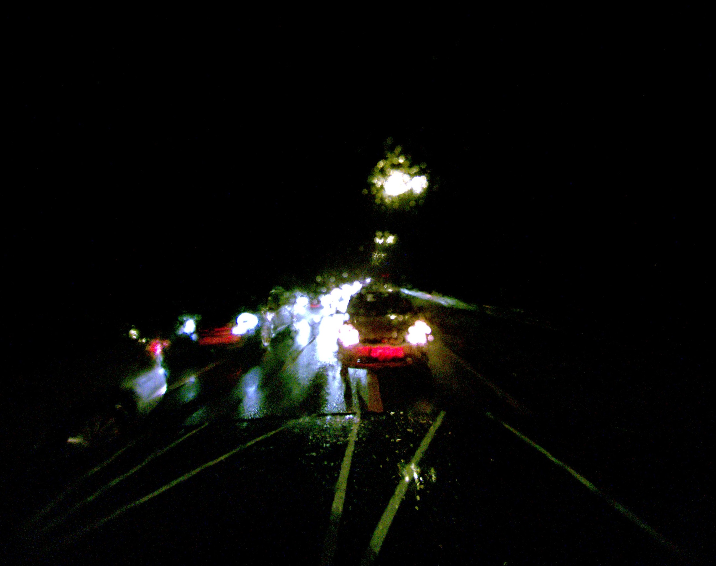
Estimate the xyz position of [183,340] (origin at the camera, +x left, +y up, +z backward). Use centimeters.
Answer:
(380, -117, -543)

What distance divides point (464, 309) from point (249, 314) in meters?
7.23

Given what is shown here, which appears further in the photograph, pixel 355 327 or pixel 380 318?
pixel 380 318

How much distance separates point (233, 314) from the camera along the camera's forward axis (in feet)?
19.5

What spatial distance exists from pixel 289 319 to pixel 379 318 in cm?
372

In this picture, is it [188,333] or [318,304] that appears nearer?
[188,333]

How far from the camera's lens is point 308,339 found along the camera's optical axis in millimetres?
7913

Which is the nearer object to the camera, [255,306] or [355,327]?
[355,327]

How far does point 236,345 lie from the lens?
5610mm

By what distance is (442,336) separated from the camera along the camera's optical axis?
747cm

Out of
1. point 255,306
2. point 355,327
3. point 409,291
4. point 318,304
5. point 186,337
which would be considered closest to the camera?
point 355,327

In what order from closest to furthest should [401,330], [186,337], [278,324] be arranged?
1. [401,330]
2. [186,337]
3. [278,324]

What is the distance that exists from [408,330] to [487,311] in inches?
159

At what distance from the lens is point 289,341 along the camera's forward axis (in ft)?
25.7

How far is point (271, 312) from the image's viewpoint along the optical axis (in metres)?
7.09

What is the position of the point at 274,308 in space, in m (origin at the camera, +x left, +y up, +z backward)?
(2.40, -0.63, -7.14)

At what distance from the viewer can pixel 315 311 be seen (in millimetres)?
13576

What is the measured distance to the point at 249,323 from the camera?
19.4ft

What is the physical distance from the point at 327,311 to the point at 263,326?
24.1ft

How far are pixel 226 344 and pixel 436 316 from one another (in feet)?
27.0

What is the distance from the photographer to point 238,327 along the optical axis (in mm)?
5734

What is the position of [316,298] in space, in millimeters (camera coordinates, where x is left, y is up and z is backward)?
(2357, -723, -13824)

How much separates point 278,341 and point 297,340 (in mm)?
633
